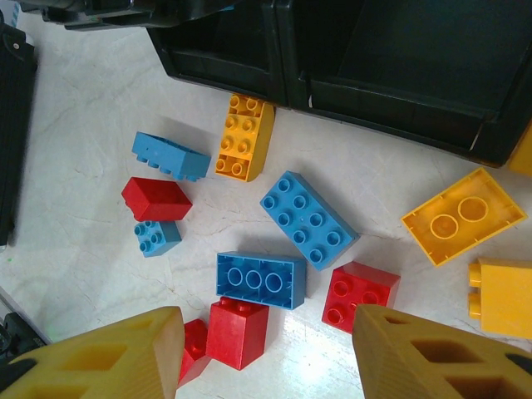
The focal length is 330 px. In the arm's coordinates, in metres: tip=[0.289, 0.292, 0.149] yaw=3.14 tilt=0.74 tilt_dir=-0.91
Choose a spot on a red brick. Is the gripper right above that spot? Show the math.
Red brick: at (360, 293)
Going straight down, the gripper lands at: (355, 279)
Gap right in the picture ≈ 0.003 m
Gap up in the picture ≈ -0.008 m
Picture right, in the arm's axes = (cos(yaw), sin(yaw)) = (cos(3.14), sin(3.14)) = (-1.000, 0.002)
Picture up, in the arm's axes = (-sin(yaw), cos(yaw)) = (-0.002, -1.000)
Move = gap right × picture right + gap up × picture up = 0.003 × (-1.000, 0.002) + (-0.008) × (-0.002, -1.000) = (-0.003, 0.008) m
New position = tip + move = (0.289, 0.292) + (-0.003, 0.008) = (0.286, 0.300) m
Distance to move = √((-0.003)² + 0.008²) = 0.009 m
Lined up (within 0.02 m)? 0.009 < 0.02, so yes
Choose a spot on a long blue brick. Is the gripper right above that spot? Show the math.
Long blue brick: at (309, 219)
Going straight down, the gripper lands at: (355, 279)
Gap right in the picture ≈ -0.031 m
Gap up in the picture ≈ 0.034 m
Picture right, in the arm's axes = (cos(yaw), sin(yaw)) = (cos(3.14), sin(3.14)) = (-1.000, 0.002)
Picture up, in the arm's axes = (-sin(yaw), cos(yaw)) = (-0.002, -1.000)
Move = gap right × picture right + gap up × picture up = -0.031 × (-1.000, 0.002) + 0.034 × (-0.002, -1.000) = (0.031, -0.034) m
New position = tip + move = (0.289, 0.292) + (0.031, -0.034) = (0.320, 0.258) m
Distance to move = √(0.031² + (-0.034)²) = 0.046 m
Lined up (within 0.02 m)? 0.046 ≥ 0.02, so no
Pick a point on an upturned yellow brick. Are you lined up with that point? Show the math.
Upturned yellow brick: at (463, 215)
Going straight down, the gripper lands at: (355, 279)
Gap right in the picture ≈ 0.054 m
Gap up in the picture ≈ 0.033 m
Picture right, in the arm's axes = (cos(yaw), sin(yaw)) = (cos(3.14), sin(3.14)) = (-1.000, 0.002)
Picture up, in the arm's axes = (-sin(yaw), cos(yaw)) = (-0.002, -1.000)
Move = gap right × picture right + gap up × picture up = 0.054 × (-1.000, 0.002) + 0.033 × (-0.002, -1.000) = (-0.054, -0.033) m
New position = tip + move = (0.289, 0.292) + (-0.054, -0.033) = (0.235, 0.259) m
Distance to move = √((-0.054)² + (-0.033)²) = 0.063 m
Lined up (within 0.02 m)? 0.063 ≥ 0.02, so no
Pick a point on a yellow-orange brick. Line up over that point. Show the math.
Yellow-orange brick: at (245, 138)
Going straight down, the gripper lands at: (355, 279)
Gap right in the picture ≈ -0.080 m
Gap up in the picture ≈ 0.096 m
Picture right, in the arm's axes = (cos(yaw), sin(yaw)) = (cos(3.14), sin(3.14)) = (-1.000, 0.002)
Picture up, in the arm's axes = (-sin(yaw), cos(yaw)) = (-0.002, -1.000)
Move = gap right × picture right + gap up × picture up = -0.080 × (-1.000, 0.002) + 0.096 × (-0.002, -1.000) = (0.080, -0.096) m
New position = tip + move = (0.289, 0.292) + (0.080, -0.096) = (0.369, 0.196) m
Distance to move = √(0.080² + (-0.096)²) = 0.125 m
Already lined up (within 0.02 m)? 0.125 ≥ 0.02, so no
